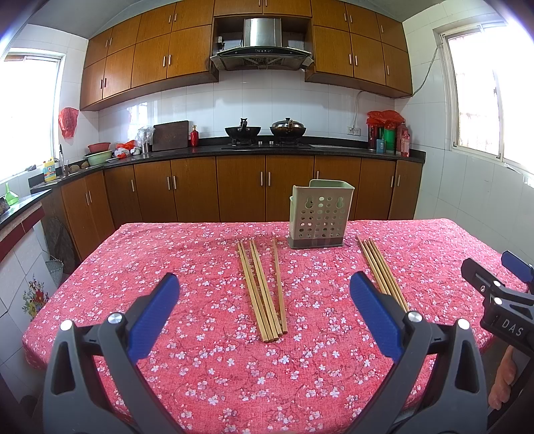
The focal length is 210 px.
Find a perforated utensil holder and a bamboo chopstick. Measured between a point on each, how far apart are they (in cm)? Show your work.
Perforated utensil holder: pixel (319, 208), depth ≈ 42.7 cm
Bamboo chopstick: pixel (245, 268), depth ≈ 38.5 cm
Difference across the image ≈ 19.3 cm
Depth difference = 42.7 - 38.5 = 4.2 cm
Straight-line distance = sqrt(difference across the image^2 + depth difference^2) = sqrt(19.3^2 + 4.2^2) = 19.8 cm
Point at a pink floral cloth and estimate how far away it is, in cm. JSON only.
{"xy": [210, 368], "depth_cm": 19.3}
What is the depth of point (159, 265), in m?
0.38
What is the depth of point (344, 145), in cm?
205.9
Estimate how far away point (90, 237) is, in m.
1.30
